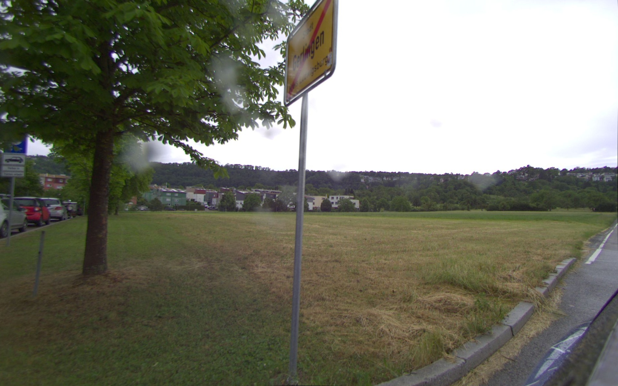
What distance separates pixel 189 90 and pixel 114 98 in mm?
1143

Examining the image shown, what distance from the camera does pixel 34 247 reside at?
855 centimetres

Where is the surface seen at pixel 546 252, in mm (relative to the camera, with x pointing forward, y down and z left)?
(8731, 1649, -6607)

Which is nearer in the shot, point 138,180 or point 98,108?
point 98,108

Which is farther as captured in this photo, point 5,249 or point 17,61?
point 5,249

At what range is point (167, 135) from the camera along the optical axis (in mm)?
5438

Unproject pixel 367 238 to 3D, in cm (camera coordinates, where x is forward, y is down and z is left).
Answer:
(1208, 180, -238)

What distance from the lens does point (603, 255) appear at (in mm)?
9030

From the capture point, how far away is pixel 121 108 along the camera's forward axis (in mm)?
4513

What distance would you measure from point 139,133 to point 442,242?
9399mm

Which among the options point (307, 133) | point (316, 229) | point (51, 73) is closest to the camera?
point (307, 133)

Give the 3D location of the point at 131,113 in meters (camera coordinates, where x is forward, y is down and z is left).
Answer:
(5.00, -1.15, 2.72)

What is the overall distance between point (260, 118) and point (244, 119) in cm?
24

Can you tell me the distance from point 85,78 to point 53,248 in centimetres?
723

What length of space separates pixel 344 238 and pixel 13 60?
35.3ft

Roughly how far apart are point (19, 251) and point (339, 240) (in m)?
8.85

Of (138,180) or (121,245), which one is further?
(138,180)

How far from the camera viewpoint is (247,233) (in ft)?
44.1

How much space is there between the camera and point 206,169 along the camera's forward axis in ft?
18.6

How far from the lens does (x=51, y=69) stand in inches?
113

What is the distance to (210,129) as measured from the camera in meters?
5.56

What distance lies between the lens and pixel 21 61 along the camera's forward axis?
8.82 ft

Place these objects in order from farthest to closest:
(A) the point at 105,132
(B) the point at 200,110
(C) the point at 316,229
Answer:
(C) the point at 316,229, (A) the point at 105,132, (B) the point at 200,110
